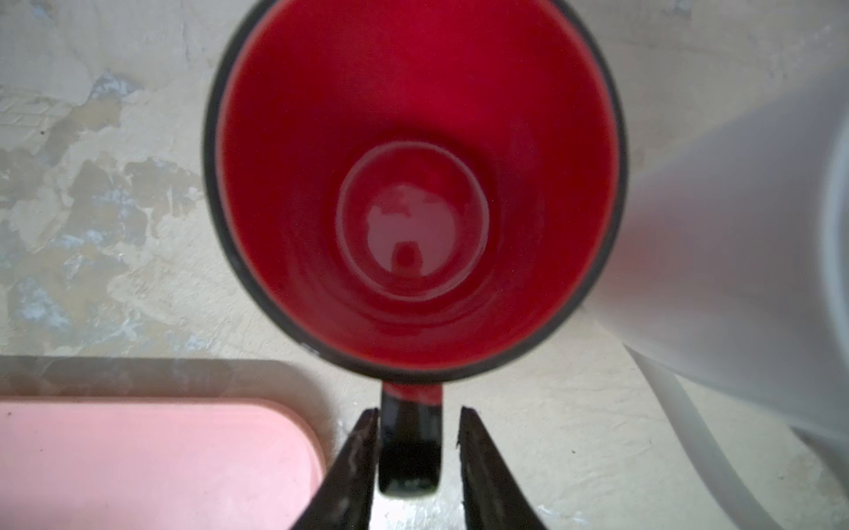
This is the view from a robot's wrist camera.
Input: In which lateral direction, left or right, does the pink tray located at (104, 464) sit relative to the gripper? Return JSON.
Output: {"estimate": "left"}
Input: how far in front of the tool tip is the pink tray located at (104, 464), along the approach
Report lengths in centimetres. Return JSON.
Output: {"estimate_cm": 2.0}
